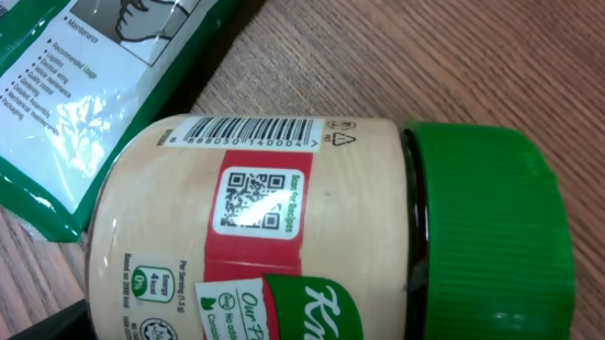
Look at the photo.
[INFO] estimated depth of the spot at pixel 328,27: 14 centimeters.
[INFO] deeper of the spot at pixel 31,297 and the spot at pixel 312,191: The spot at pixel 31,297.
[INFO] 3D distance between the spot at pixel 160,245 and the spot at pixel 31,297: 11 centimeters.
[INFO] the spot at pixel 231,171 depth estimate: 7 centimeters.
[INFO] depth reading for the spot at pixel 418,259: 6 centimeters.
